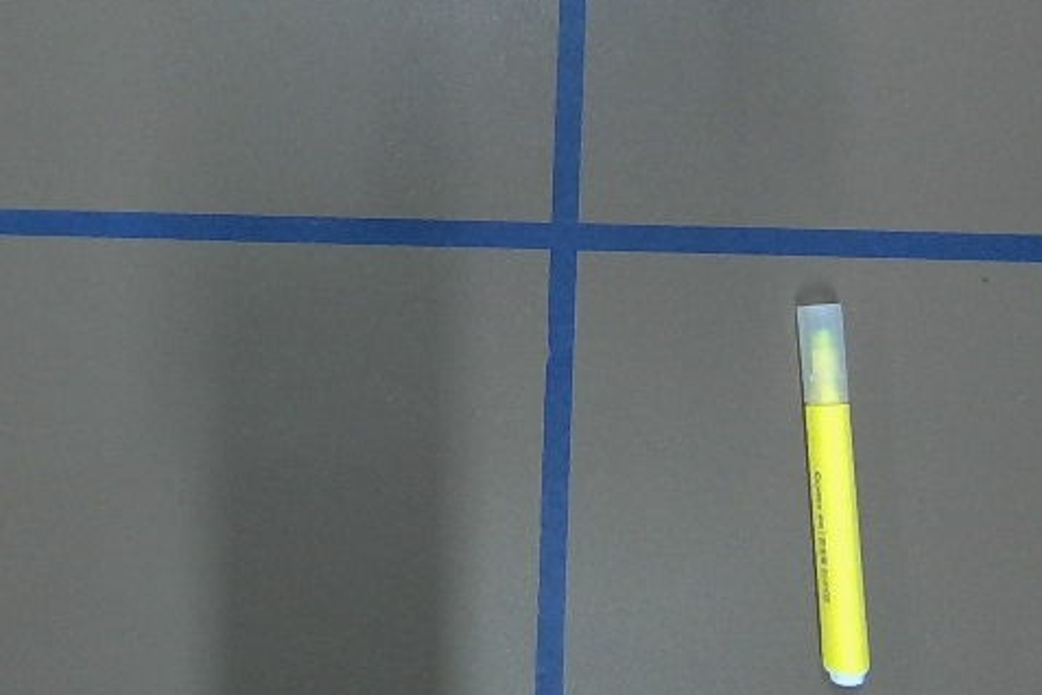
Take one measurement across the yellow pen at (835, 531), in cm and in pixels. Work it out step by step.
Real size ≈ 13.4 cm
Endpoints: (818, 304), (847, 685)
Apparent size = √((847 − 818)² + (685 − 304)²) = 382 px
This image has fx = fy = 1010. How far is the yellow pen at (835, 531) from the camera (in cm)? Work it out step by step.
Distance = focal length × real size ÷ apparent size = 1010 × 13.4 ÷ 382 = 35.4 cm
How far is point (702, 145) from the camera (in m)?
0.374
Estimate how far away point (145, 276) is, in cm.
38.4
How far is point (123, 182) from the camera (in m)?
0.385
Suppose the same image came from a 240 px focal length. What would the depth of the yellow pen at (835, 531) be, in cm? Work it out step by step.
Distance = focal length × real size ÷ apparent size = 240 × 13.4 ÷ 382 = 8.4 cm
